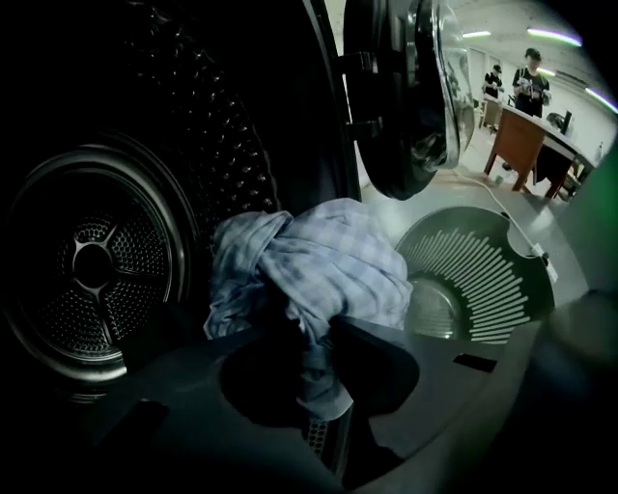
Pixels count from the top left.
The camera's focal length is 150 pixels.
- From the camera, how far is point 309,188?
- 15.7 centimeters
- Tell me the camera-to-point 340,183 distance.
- 15.3 centimeters
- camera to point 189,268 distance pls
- 32.5 centimeters
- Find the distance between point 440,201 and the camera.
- 52.7 centimeters
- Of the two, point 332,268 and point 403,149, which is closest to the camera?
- Point 332,268
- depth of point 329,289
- 10.1 centimeters
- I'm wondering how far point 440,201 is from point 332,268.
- 74.4 centimeters
